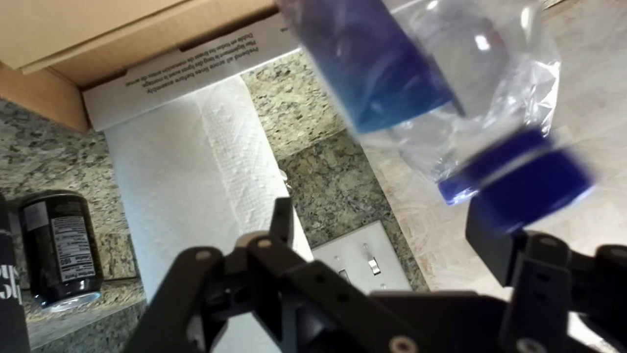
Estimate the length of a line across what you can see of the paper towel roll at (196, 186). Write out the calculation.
True size ≈ 12.2 cm
Opposite edges: (126, 214), (273, 156)
Size in the image = √((273 - 126)² + (214 - 156)²) = 158 px
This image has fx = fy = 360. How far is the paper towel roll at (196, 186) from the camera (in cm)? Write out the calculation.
Depth = focal length · true size / size in the image = 360 · 12.2 / 158 = 27.8 cm
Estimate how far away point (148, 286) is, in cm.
25.9
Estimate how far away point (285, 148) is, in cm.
53.7
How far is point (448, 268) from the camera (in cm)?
44.2
